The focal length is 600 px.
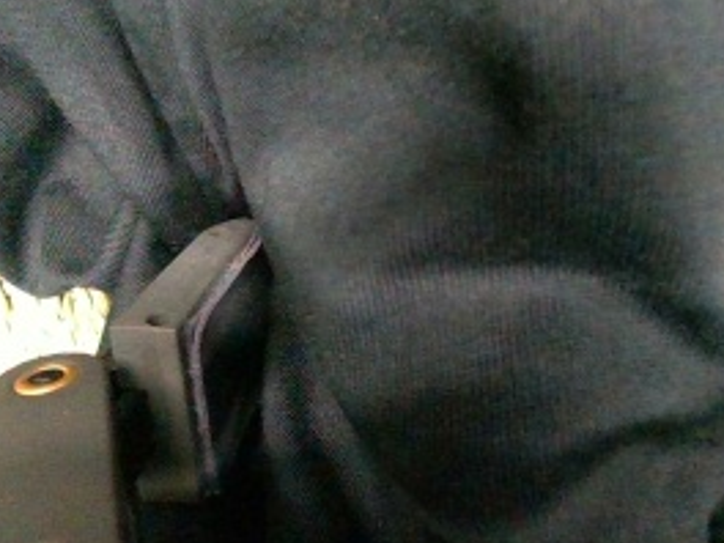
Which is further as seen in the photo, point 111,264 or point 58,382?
point 111,264

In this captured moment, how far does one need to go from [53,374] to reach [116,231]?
0.098ft

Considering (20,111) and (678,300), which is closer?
(678,300)

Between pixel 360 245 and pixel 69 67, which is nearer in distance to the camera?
pixel 360 245

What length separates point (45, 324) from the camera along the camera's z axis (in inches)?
4.52

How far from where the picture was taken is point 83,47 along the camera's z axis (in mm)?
91

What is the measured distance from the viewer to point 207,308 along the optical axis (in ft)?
0.245

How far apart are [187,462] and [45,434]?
17 millimetres

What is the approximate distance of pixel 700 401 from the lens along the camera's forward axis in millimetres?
65

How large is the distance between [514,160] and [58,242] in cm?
7.3

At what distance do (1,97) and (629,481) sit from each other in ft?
0.339

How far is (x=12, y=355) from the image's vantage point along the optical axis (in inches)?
4.73

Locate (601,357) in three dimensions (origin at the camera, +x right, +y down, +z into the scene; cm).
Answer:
(2.7, 1.0, 6.4)

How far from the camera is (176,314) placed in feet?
0.240

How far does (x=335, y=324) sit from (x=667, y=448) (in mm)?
41

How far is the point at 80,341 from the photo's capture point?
4.19 inches

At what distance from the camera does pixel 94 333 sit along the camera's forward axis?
0.335ft

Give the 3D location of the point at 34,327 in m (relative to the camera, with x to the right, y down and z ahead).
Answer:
(-0.061, 0.010, 0.117)

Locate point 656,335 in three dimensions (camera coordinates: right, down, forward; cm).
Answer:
(3.4, 0.7, 6.4)

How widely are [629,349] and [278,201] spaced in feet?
0.145

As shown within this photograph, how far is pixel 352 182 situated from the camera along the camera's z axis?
6.7 cm
